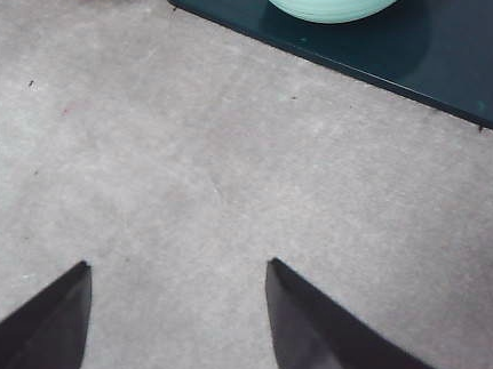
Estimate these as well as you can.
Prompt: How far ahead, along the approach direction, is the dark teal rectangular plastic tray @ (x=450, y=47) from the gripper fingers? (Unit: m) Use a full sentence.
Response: The forward offset of the dark teal rectangular plastic tray @ (x=450, y=47) from the gripper's fingertips along the approach axis is 0.202 m.

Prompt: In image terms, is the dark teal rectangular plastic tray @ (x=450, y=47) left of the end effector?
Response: no

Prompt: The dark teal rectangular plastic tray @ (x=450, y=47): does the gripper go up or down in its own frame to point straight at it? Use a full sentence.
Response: To aim directly at the dark teal rectangular plastic tray @ (x=450, y=47), the end effector must shift, in its own frame, up.

